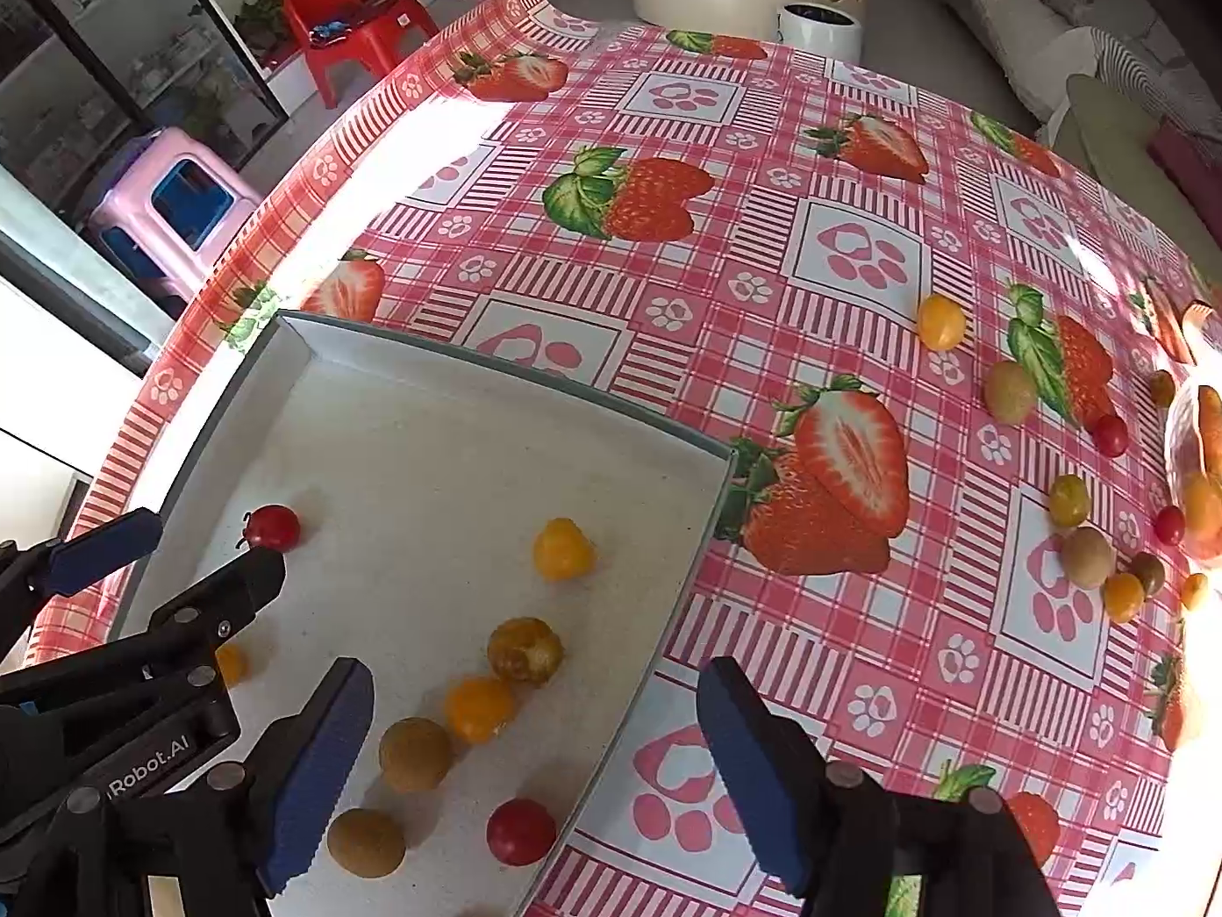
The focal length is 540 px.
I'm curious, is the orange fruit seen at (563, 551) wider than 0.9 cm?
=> yes
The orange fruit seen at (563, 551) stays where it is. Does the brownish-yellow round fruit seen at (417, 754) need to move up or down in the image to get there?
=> up
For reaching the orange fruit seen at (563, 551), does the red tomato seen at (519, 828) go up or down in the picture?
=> up
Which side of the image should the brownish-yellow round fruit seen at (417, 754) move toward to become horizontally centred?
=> right
